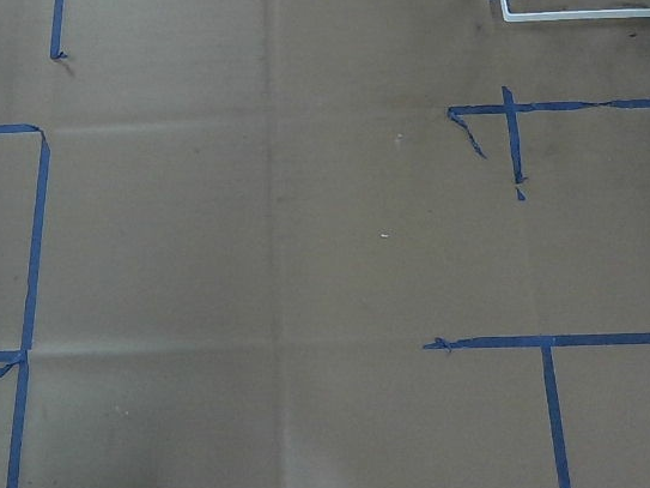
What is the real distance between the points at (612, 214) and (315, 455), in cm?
37.2
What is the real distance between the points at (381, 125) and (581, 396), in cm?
31.6
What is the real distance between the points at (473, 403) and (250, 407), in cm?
20.2
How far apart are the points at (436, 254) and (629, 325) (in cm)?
18.5
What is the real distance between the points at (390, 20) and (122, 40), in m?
0.30
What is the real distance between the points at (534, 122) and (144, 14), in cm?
44.0
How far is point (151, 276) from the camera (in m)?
0.82
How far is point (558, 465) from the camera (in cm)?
73.4
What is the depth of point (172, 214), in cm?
84.6
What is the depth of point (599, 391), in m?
0.75
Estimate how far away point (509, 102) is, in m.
0.88
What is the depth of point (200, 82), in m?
0.91
